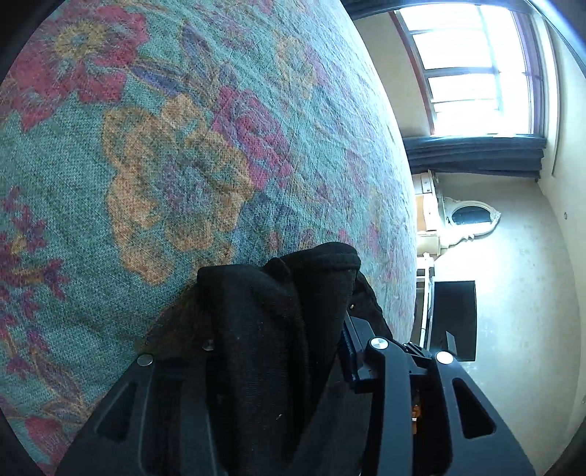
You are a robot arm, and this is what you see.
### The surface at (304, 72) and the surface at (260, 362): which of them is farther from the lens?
The surface at (304, 72)

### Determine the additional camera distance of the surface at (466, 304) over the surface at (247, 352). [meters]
Approx. 1.715m

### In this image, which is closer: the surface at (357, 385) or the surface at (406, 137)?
The surface at (357, 385)

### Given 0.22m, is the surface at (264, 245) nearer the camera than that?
Yes

